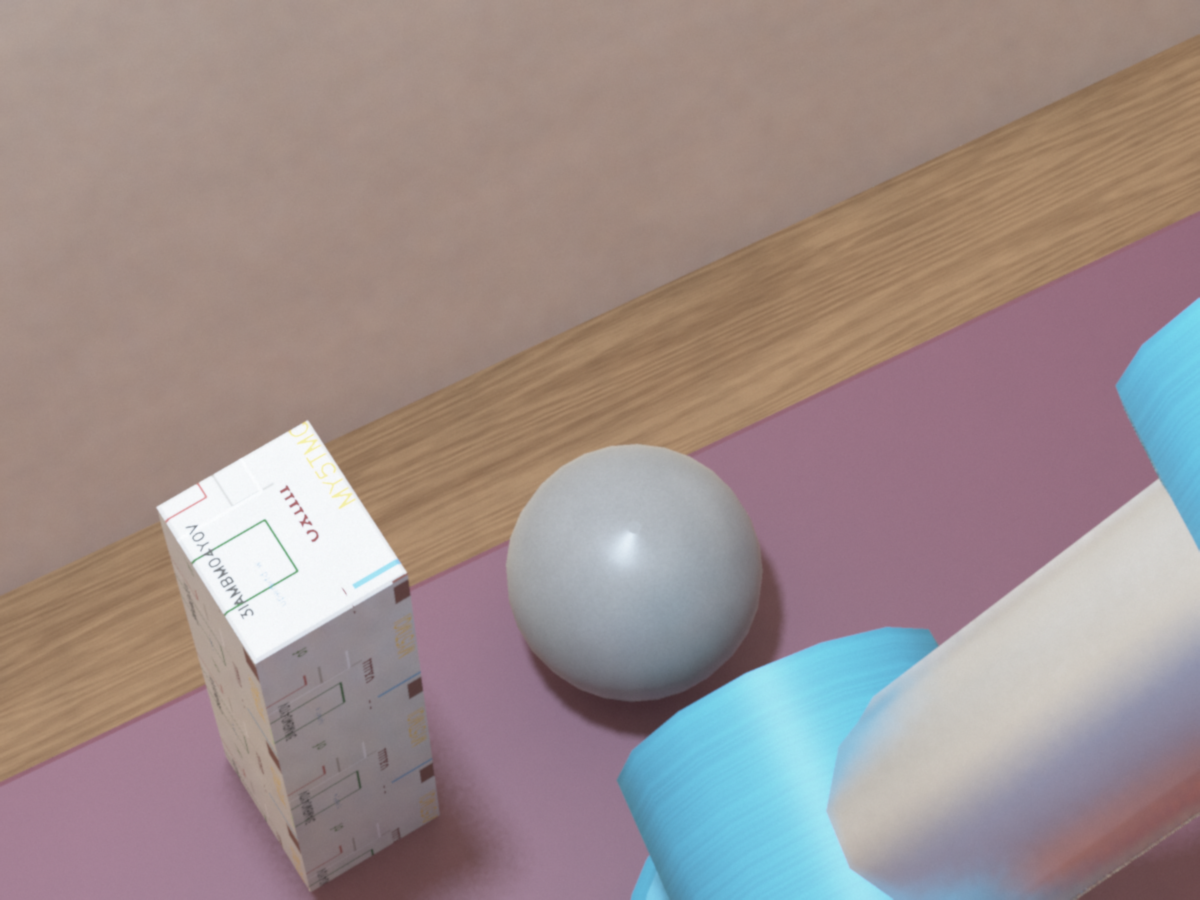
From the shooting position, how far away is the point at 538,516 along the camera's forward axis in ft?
3.648

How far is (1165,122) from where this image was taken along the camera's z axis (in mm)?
2009

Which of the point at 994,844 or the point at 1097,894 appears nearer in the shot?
the point at 994,844

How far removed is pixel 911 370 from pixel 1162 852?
150mm

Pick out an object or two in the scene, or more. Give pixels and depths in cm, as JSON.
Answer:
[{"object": "ball", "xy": [634, 572], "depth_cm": 109.5}]

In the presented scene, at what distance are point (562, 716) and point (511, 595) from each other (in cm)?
4.6

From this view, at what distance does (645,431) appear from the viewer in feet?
6.409

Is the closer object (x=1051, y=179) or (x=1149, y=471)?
(x=1149, y=471)

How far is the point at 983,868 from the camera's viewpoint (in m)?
0.971

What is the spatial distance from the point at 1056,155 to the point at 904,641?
100.9 cm

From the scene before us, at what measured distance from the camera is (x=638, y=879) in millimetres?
1100

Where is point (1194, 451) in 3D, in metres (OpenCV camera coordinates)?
(0.124, 0.000, 0.904)

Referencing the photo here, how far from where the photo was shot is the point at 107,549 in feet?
6.344

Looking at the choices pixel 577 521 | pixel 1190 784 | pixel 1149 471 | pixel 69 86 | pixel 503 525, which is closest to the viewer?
pixel 1190 784

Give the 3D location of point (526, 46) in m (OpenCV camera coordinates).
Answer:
(-0.029, -0.158, 1.695)

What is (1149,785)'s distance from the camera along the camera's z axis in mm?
944

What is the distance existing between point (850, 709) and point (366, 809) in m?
0.154

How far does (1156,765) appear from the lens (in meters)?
0.940
